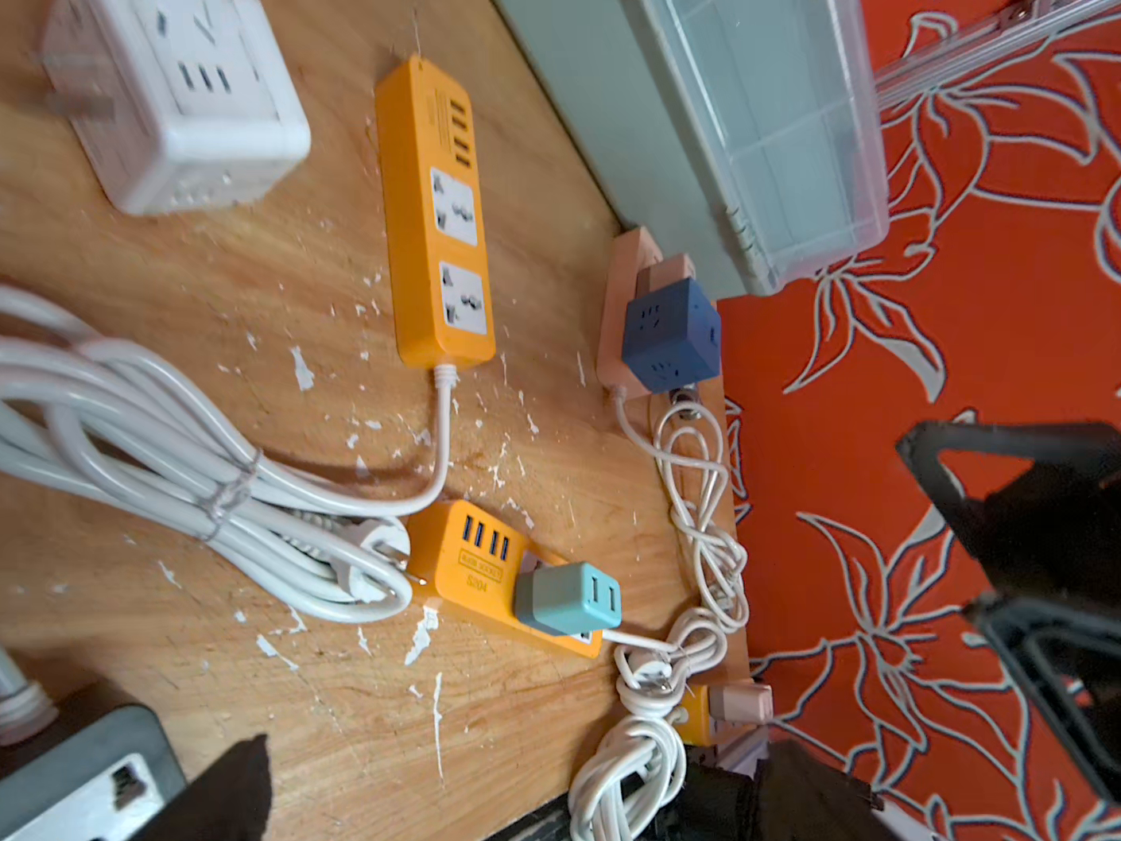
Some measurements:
Operator: At what distance from the camera does the teal cube at (577, 598) appear? Measure in mm. Return JSON.
Robot: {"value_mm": 270}
Operator: 20 millimetres of clearance, enough for the yellow power strip at (440, 269)? Return JSON.
Robot: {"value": false}
Operator: distance from camera to the white plug at (201, 133)? Measure in mm. Return JSON.
Robot: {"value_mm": 171}
